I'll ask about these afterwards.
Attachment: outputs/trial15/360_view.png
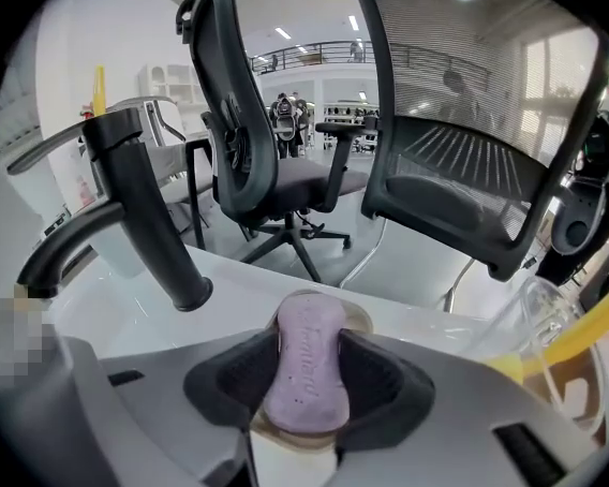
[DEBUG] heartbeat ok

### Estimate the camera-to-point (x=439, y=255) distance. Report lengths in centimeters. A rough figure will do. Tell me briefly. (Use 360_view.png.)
Point (x=439, y=255) appears at a camera distance of 82 centimeters.

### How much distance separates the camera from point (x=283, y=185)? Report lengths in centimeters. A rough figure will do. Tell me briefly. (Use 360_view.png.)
The distance from the camera to point (x=283, y=185) is 45 centimeters.

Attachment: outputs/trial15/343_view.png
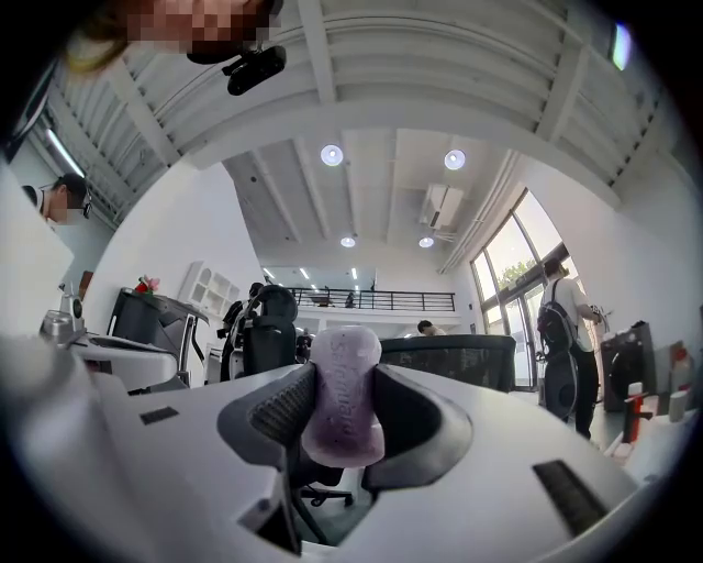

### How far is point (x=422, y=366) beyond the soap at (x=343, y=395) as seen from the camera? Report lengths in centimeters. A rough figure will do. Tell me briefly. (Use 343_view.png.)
Subtracting the depth of the soap at (x=343, y=395) from that of point (x=422, y=366) gives 34 centimeters.

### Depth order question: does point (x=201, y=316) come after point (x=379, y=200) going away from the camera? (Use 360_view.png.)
no

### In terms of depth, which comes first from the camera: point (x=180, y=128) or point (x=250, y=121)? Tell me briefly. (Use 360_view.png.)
Looking at point (x=180, y=128) and point (x=250, y=121), the camera sits closer to point (x=250, y=121).

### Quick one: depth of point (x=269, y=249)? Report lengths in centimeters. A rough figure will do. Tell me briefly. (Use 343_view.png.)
From where the picture was taken, point (x=269, y=249) is about 664 centimeters away.

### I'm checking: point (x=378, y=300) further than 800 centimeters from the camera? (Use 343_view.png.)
no

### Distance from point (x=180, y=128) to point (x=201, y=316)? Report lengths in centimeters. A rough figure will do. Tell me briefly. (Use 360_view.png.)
The 3D distance between point (x=201, y=316) and point (x=180, y=128) comes to 170 centimeters.

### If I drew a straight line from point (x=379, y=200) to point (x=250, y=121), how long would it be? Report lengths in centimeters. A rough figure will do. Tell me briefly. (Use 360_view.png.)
The vector from point (x=379, y=200) to point (x=250, y=121) has a length of 38 centimeters.

